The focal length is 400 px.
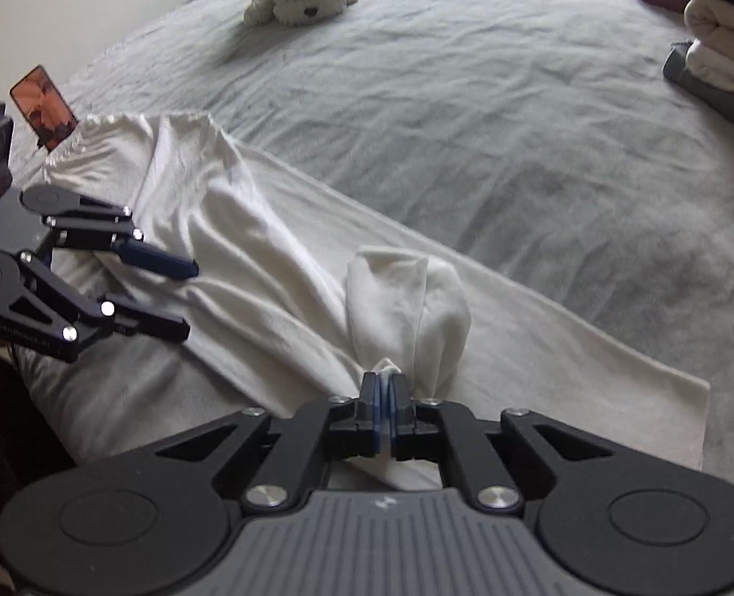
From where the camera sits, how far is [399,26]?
43.8 centimetres

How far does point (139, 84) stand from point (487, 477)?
75.3cm

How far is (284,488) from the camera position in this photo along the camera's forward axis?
0.06 metres

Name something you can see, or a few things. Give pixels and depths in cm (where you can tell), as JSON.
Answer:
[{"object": "propped phone", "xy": [42, 104]}, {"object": "cloth", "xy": [252, 253], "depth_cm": 23.9}]

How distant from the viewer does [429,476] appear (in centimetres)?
15.4

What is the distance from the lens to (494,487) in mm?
59

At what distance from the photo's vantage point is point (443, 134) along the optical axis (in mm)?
276

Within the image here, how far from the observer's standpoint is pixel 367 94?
0.33 meters

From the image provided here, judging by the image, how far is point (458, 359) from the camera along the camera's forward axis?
6.36 inches

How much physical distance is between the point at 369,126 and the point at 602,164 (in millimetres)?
184

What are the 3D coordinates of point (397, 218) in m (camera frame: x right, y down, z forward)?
(0.018, -0.048, 0.236)

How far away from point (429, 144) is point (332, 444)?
0.24 m

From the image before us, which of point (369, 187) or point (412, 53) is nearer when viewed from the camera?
point (369, 187)

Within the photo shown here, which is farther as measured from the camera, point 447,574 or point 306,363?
point 306,363

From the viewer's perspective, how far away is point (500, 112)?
0.935 ft

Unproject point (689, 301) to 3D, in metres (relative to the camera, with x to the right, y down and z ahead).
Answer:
(0.180, 0.004, 0.167)

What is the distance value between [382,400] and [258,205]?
0.627 ft

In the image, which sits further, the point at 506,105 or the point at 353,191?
the point at 506,105
